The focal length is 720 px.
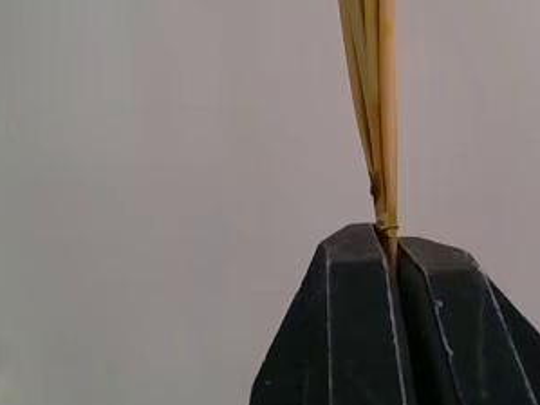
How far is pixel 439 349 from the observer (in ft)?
0.220

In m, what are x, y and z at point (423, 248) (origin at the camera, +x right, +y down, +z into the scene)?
(0.018, 0.005, 0.083)

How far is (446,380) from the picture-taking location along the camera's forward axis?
6.4 cm

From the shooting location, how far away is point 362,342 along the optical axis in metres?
0.068

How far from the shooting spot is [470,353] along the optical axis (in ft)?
0.217

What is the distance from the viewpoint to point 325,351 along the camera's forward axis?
6.7cm

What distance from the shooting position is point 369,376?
64 mm

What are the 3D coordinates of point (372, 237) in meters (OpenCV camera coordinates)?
(0.013, 0.004, 0.086)

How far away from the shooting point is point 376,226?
3.64 inches

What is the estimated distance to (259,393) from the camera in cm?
6.8

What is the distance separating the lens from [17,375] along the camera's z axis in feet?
0.511
